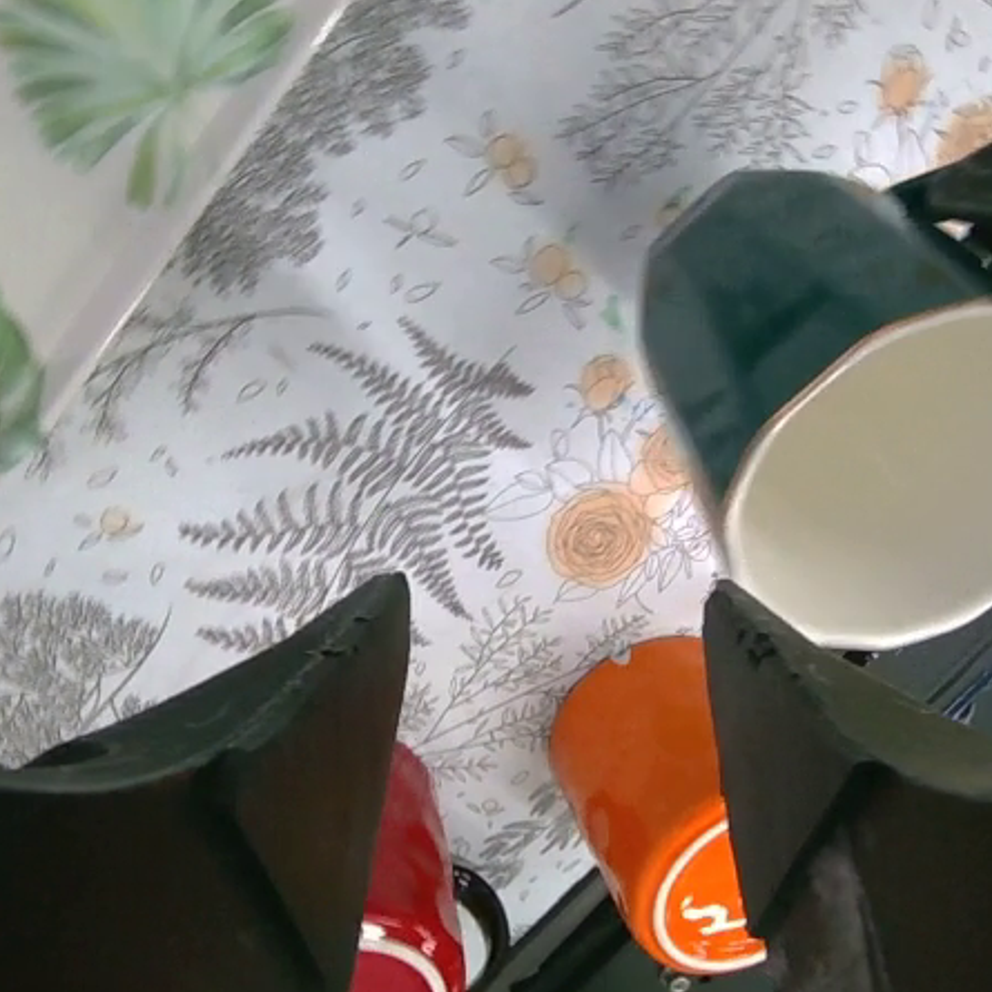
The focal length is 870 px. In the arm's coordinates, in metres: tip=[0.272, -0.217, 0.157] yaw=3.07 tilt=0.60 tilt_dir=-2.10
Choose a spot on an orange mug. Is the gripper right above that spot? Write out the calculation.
Orange mug: pixel (631, 741)
Going straight down, the gripper lands at: (427, 396)
Error right in the image ≈ 0.061 m
Error up in the image ≈ -0.117 m
Image right, in the arm's axes = (cos(yaw), sin(yaw)) = (cos(3.07), sin(3.07)) = (-0.997, 0.072)
Image up, in the arm's axes = (-sin(yaw), cos(yaw)) = (-0.072, -0.997)
Move = error right × image right + error up × image up = 0.061 × (-0.997, 0.072) + (-0.117) × (-0.072, -0.997) = (-0.052, 0.121) m
Target = tip + move = (0.272, -0.217) + (-0.052, 0.121) = (0.220, -0.096) m
Distance to move = √((-0.052)² + 0.121²) = 0.132 m
Lined up (within 0.02 m)? 0.132 ≥ 0.02, so no
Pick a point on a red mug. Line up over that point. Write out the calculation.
Red mug: pixel (409, 950)
Going straight down, the gripper lands at: (427, 396)
Error right in the image ≈ -0.023 m
Error up in the image ≈ -0.142 m
Image right, in the arm's axes = (cos(yaw), sin(yaw)) = (cos(3.07), sin(3.07)) = (-0.997, 0.072)
Image up, in the arm's axes = (-sin(yaw), cos(yaw)) = (-0.072, -0.997)
Move = error right × image right + error up × image up = -0.023 × (-0.997, 0.072) + (-0.142) × (-0.072, -0.997) = (0.033, 0.140) m
Target = tip + move = (0.272, -0.217) + (0.033, 0.140) = (0.305, -0.077) m
Distance to move = √(0.033² + 0.140²) = 0.144 m
Lined up to begin with (within 0.02 m)? 0.144 ≥ 0.02, so no
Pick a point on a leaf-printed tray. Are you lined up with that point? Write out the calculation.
Leaf-printed tray: pixel (56, 94)
Going straight down, the gripper lands at: (427, 396)
Error right in the image ≈ -0.093 m
Error up in the image ≈ 0.087 m
Image right, in the arm's axes = (cos(yaw), sin(yaw)) = (cos(3.07), sin(3.07)) = (-0.997, 0.072)
Image up, in the arm's axes = (-sin(yaw), cos(yaw)) = (-0.072, -0.997)
Move = error right × image right + error up × image up = -0.093 × (-0.997, 0.072) + 0.087 × (-0.072, -0.997) = (0.086, -0.093) m
Target = tip + move = (0.272, -0.217) + (0.086, -0.093) = (0.358, -0.310) m
Distance to move = √(0.086² + (-0.093)²) = 0.127 m
Lined up (within 0.02 m)? 0.127 ≥ 0.02, so no
